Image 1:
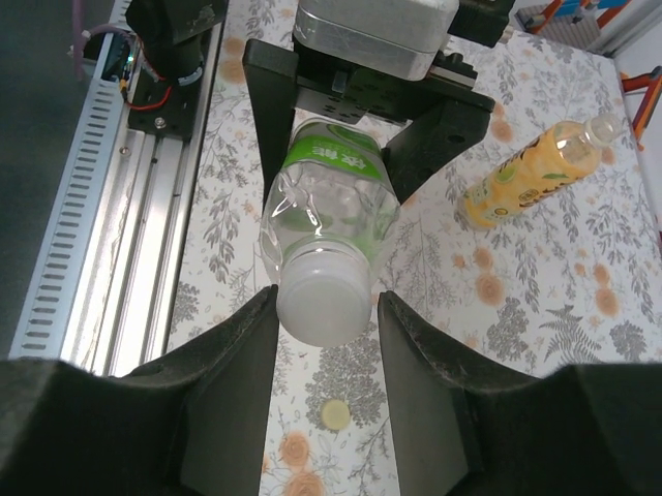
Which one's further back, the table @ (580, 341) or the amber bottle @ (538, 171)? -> That would be the table.
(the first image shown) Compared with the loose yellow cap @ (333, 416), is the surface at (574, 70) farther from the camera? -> Yes.
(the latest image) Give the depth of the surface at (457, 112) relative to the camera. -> 17 cm, roughly.
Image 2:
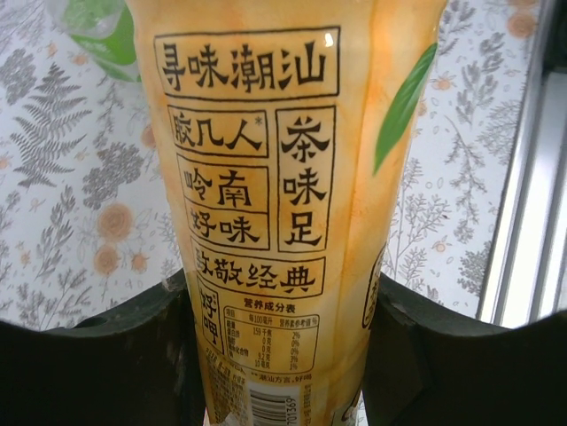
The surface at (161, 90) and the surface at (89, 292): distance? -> roughly 37 cm
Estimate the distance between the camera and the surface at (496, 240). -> Its depth is about 33 cm.
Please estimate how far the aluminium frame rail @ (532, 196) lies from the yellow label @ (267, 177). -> It's about 37 cm.
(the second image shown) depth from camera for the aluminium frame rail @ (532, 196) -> Depth: 33 cm.
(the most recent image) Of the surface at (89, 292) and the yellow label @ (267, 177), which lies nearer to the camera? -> The yellow label @ (267, 177) is closest.
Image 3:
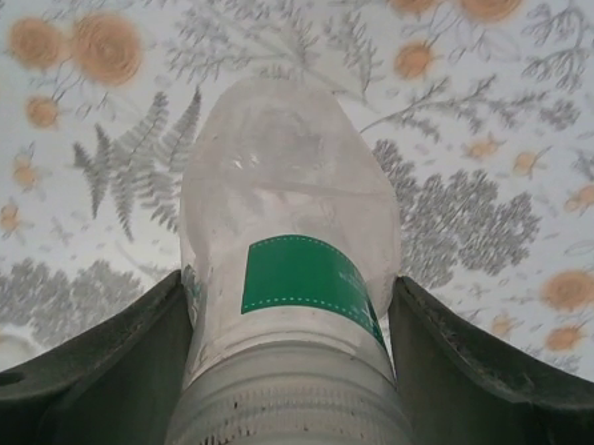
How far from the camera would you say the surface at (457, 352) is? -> The camera is 9 cm from the surface at (457, 352).
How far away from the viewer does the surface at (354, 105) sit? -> Looks like 31 cm.
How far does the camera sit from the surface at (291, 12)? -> About 29 cm.
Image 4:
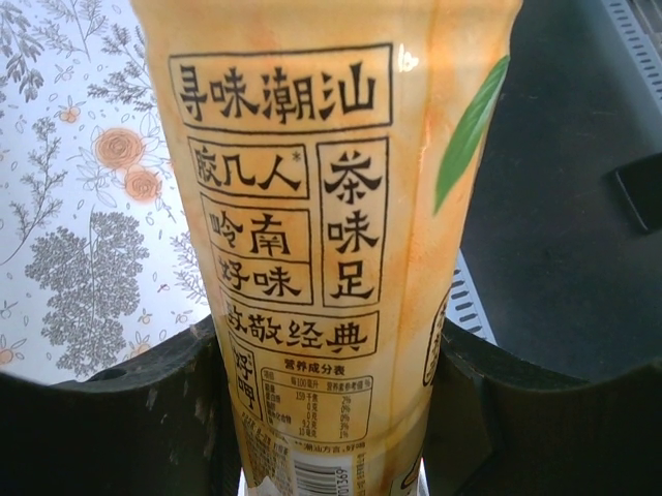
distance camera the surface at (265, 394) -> Roughly 8 cm from the viewpoint.
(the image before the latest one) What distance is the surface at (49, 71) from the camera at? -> I'd estimate 30 cm.
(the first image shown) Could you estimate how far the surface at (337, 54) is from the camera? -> It's roughly 12 cm from the lens.
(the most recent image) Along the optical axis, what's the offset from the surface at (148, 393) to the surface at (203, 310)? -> That's about 27 cm.
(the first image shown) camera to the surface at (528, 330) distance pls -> 52 cm from the camera.
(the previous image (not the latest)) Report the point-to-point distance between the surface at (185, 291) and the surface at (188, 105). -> It comes to 20 cm.
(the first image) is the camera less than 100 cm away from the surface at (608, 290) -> Yes.
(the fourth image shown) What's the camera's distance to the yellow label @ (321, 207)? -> Estimated at 6 cm.
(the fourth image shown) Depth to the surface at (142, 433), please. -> Looks like 6 cm.
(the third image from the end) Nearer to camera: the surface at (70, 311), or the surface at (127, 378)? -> The nearer one is the surface at (127, 378).
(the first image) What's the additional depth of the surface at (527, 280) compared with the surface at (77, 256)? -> 14 cm more distance.
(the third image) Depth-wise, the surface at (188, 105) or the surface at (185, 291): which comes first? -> That's the surface at (185, 291).
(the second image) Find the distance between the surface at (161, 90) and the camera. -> Around 6 cm.
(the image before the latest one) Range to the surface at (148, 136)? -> Its depth is about 32 cm.
